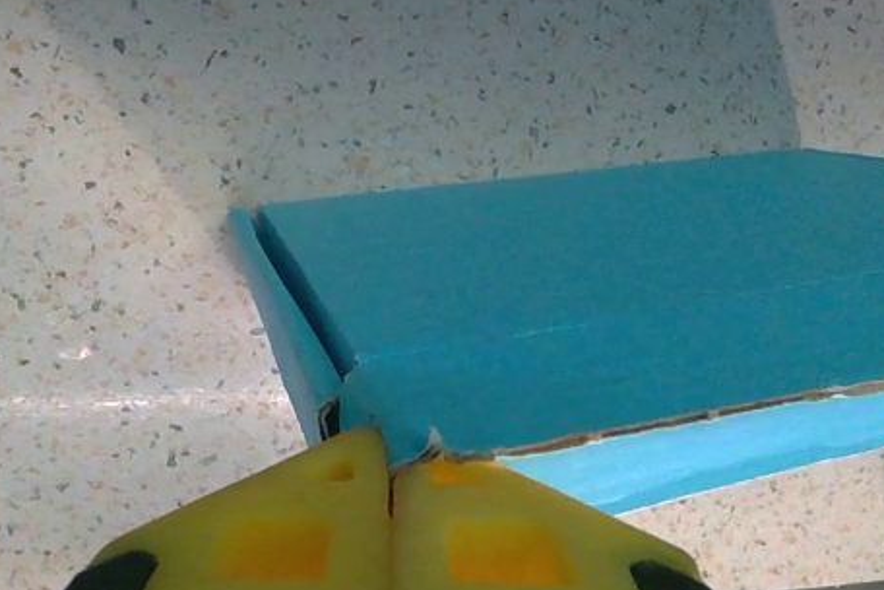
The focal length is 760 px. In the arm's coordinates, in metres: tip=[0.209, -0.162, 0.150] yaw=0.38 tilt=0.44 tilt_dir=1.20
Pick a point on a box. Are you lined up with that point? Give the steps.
Box: at (650, 334)
Where the gripper would land: (330, 373)
Gap right in the picture ≈ 0.048 m
Gap up in the picture ≈ 0.008 m
Picture right, in the arm's axes = (cos(yaw), sin(yaw)) = (cos(0.38), sin(0.38)) = (0.929, 0.371)
Picture up, in the arm's axes = (-sin(yaw), cos(yaw)) = (-0.371, 0.929)
Move = gap right * picture right + gap up * picture up = 0.048 * (0.929, 0.371) + 0.008 * (-0.371, 0.929) = (0.042, 0.025) m
Target = tip + move = (0.209, -0.162) + (0.042, 0.025) = (0.251, -0.137) m
Distance to move = sqrt(0.042^2 + 0.025^2) = 0.049 m
Lined up (within 0.02 m)? 0.049 >= 0.02, so no
